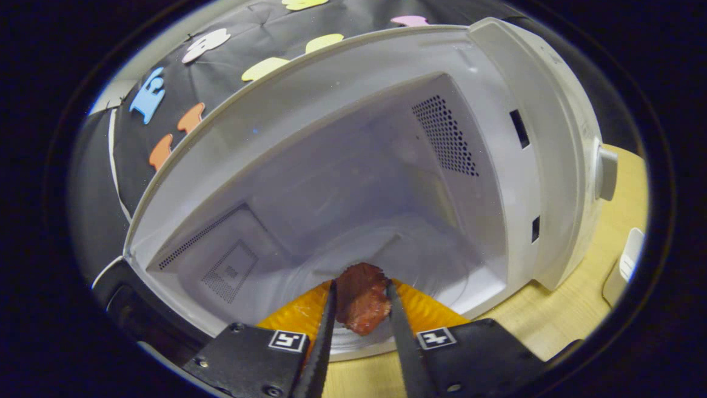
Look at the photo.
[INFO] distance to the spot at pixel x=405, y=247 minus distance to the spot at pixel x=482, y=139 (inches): 7.0
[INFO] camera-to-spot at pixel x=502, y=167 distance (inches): 3.2
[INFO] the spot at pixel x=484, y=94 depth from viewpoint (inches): 2.6
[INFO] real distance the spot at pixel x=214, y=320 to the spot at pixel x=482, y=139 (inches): 10.8
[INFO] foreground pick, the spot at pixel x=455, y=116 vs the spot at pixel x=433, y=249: spot at pixel x=455, y=116
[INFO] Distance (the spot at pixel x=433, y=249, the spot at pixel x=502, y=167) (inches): 6.9
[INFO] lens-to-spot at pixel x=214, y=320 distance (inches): 4.6
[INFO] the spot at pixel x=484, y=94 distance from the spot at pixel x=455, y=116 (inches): 1.1
